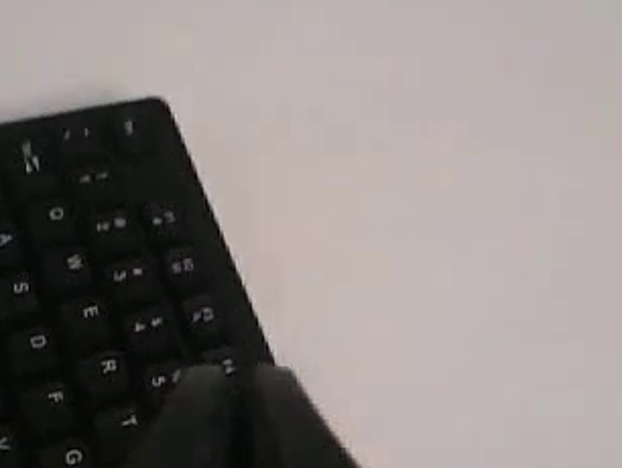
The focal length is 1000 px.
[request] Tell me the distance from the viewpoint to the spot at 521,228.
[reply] Looks like 41.1 cm.
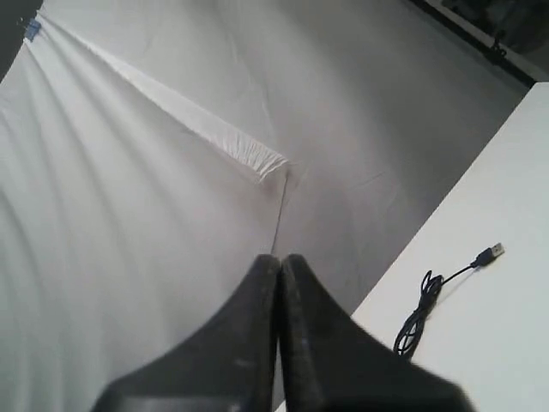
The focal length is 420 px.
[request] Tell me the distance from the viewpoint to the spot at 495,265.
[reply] Looks like 44.7 cm.
